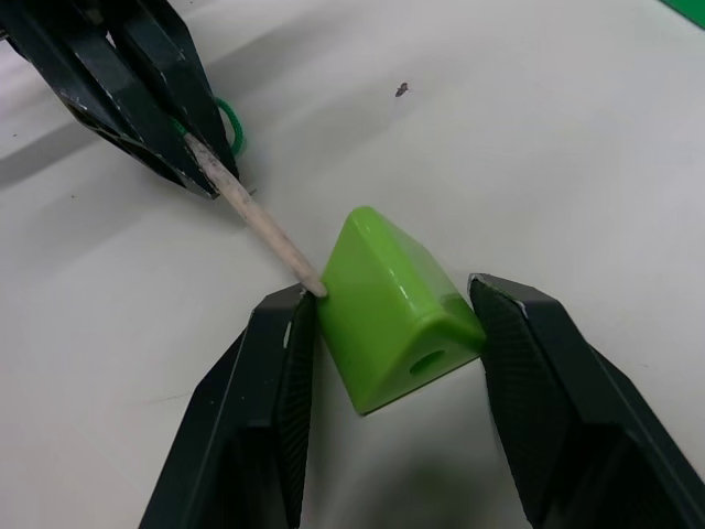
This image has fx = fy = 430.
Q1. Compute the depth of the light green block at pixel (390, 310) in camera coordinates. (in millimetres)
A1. Approx. 75 millimetres.

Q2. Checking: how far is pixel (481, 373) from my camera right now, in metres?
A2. Approx. 0.093 metres.

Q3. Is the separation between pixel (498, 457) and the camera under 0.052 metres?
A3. No.

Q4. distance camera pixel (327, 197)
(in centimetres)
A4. Approx. 12.1 centimetres.

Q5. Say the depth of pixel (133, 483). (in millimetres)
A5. Approx. 88 millimetres.

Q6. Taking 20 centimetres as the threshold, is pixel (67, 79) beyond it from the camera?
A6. No.

